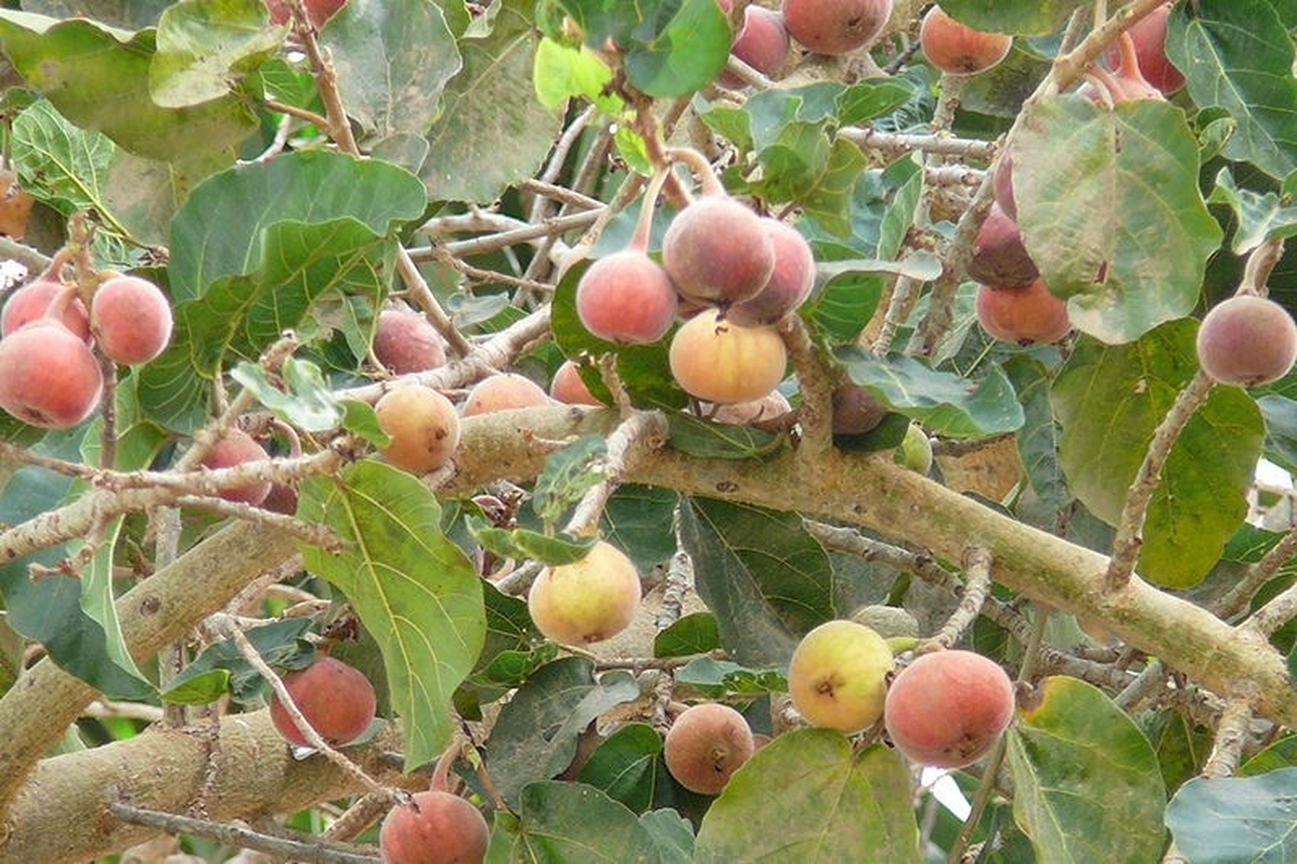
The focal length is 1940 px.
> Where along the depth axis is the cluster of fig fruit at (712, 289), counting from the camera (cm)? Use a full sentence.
The cluster of fig fruit at (712, 289) appears at a camera distance of 49.6 cm.
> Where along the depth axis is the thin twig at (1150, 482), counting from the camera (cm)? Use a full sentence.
The thin twig at (1150, 482) appears at a camera distance of 54.8 cm.
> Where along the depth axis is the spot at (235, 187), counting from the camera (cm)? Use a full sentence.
The spot at (235, 187) appears at a camera distance of 61.0 cm.
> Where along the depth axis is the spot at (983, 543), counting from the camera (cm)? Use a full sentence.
The spot at (983, 543) appears at a camera distance of 60.2 cm.
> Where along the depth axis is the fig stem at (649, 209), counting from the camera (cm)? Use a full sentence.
The fig stem at (649, 209) appears at a camera distance of 51.9 cm.
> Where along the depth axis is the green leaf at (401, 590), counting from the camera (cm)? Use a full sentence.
The green leaf at (401, 590) appears at a camera distance of 57.9 cm.
